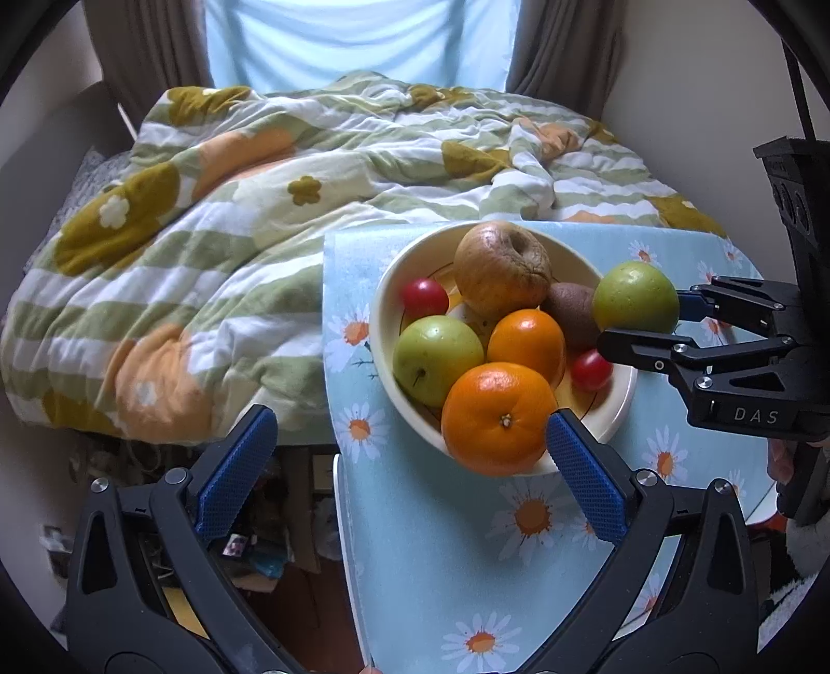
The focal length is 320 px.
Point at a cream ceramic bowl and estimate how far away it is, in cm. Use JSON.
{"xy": [430, 253], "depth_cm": 25.1}
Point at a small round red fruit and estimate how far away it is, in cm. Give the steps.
Position in the image: (422, 296)
Edges: (402, 302), (446, 293)
Size in the image = √((446 - 402)² + (302 - 293)²) = 45 px
Real size ≈ 3.2 cm
Distance from the camera = focal length · real size / size in the image = 320 · 3.2 / 45 = 22.8 cm
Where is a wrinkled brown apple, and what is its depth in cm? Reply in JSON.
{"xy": [502, 272], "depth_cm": 19.2}
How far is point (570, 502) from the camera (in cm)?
17.6
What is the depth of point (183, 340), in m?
0.427
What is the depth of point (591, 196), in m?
0.671
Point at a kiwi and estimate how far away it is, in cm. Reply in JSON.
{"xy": [569, 303], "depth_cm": 21.5}
